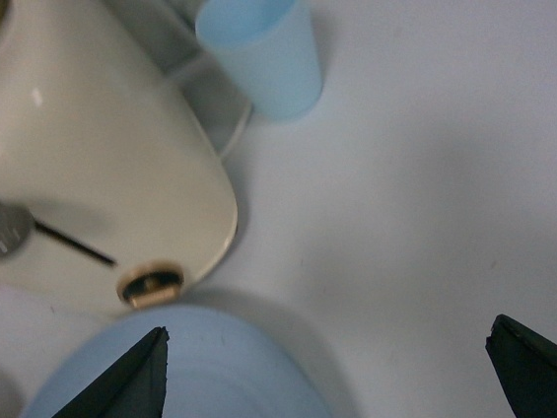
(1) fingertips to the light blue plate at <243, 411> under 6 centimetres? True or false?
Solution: false
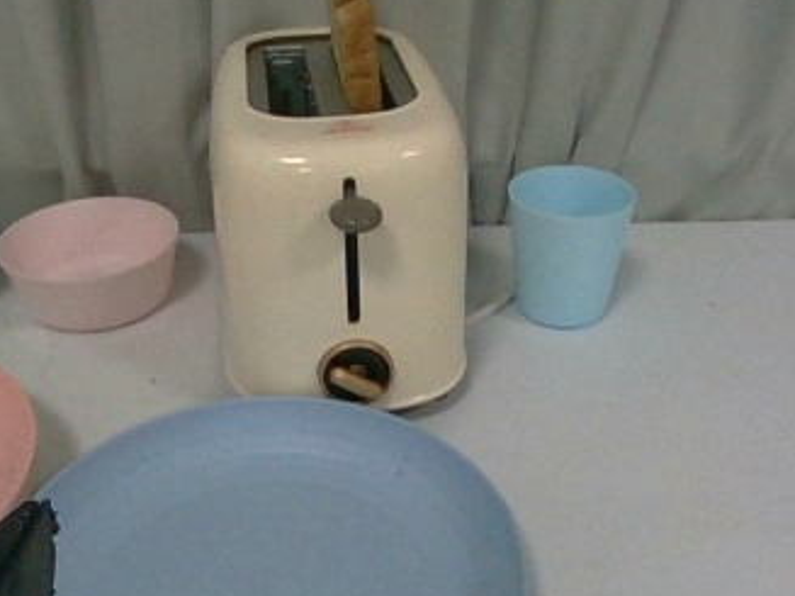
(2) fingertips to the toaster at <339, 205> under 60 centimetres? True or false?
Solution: true
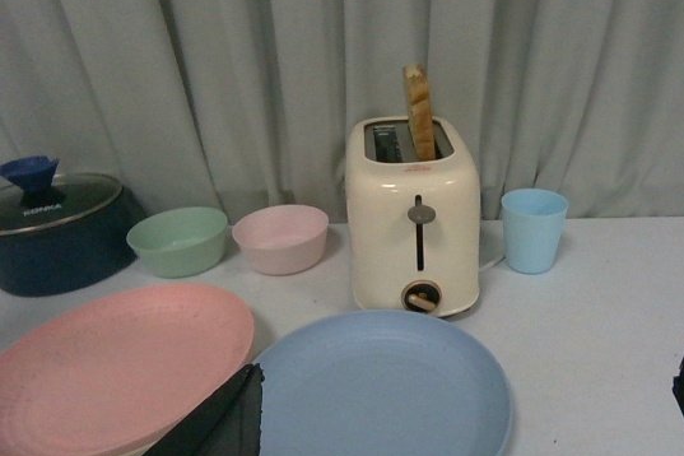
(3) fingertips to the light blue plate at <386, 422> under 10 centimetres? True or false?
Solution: false
